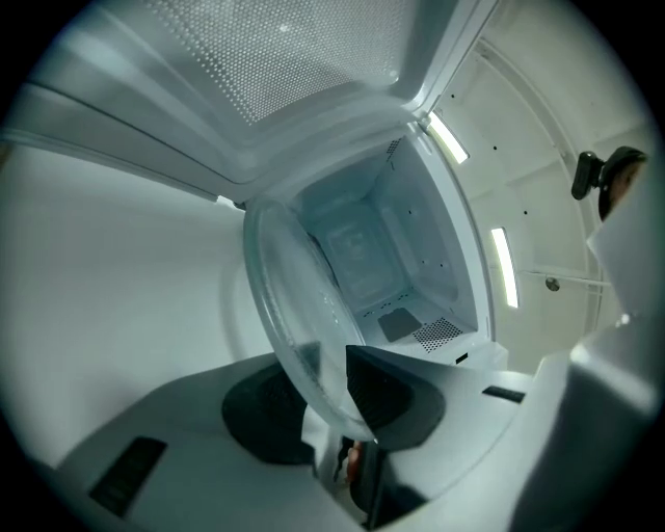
measured depth of the spot at pixel column 364, row 293 (mm): 416
more distant: the spot at pixel column 366, row 171 or the spot at pixel column 208, row 140: spot at pixel column 366, row 171
depth to the spot at pixel column 383, row 237 (mm): 390
camera range to the spot at pixel column 288, row 140 (mm): 102
